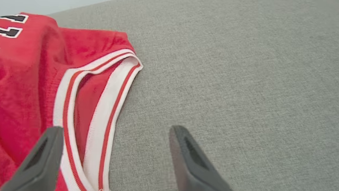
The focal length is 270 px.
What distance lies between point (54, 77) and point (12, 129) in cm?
5.0

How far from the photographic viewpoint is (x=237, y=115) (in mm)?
238

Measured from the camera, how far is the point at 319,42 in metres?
0.308

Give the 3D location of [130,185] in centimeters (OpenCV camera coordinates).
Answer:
(-2.9, 6.8, 19.6)

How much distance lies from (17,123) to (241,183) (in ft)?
0.535

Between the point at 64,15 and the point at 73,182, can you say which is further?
the point at 64,15

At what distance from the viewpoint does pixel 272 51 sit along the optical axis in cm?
29.7

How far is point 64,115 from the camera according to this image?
18.9 centimetres

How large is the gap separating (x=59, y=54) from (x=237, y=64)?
17.1cm

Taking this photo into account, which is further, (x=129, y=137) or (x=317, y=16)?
(x=317, y=16)

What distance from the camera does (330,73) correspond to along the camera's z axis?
274 mm

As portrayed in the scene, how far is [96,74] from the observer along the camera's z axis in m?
0.243

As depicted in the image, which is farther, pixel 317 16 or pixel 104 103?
pixel 317 16

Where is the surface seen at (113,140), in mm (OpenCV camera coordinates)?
(-47, 38, 220)

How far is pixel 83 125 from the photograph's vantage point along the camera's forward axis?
8.50 inches

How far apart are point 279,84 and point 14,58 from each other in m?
0.224

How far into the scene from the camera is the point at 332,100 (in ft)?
0.824

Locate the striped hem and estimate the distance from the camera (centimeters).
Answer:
(87, 128), 21.6 centimeters
